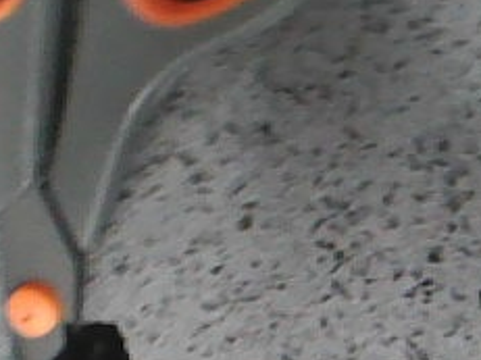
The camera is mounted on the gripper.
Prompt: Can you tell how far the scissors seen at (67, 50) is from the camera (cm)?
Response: about 17.5 cm

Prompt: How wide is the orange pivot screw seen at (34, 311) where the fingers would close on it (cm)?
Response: about 1.1 cm

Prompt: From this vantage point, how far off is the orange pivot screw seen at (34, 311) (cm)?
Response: about 19.3 cm

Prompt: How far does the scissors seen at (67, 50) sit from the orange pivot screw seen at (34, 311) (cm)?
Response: about 5.2 cm

